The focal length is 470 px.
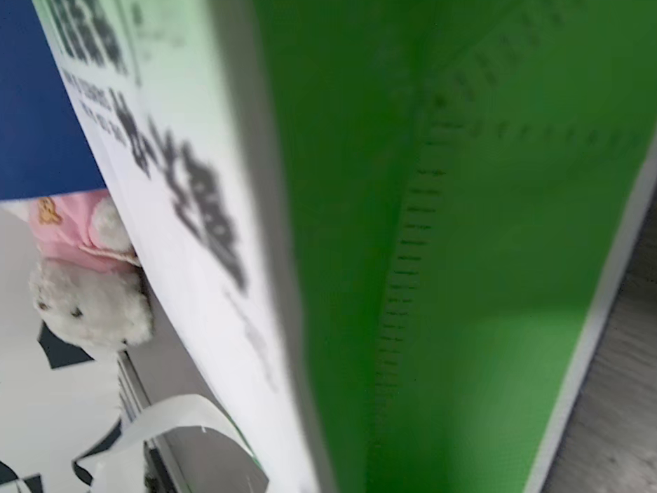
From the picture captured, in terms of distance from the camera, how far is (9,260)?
0.642m

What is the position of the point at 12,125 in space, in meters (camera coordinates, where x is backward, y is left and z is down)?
(-0.299, 0.194, -0.069)

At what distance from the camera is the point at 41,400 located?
70.6 centimetres

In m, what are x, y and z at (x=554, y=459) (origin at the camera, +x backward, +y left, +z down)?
(-0.130, -0.064, 0.056)

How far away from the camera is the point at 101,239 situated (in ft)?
1.538

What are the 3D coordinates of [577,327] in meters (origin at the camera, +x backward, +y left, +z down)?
(-0.118, -0.064, 0.020)

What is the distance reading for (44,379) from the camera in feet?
2.300

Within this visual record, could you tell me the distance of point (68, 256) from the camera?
0.502 m

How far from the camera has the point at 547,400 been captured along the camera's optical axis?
12.6 cm

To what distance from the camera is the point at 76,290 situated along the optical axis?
498 millimetres

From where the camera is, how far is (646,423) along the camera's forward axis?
0.108 meters

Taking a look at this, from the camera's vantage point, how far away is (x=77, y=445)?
2.463ft
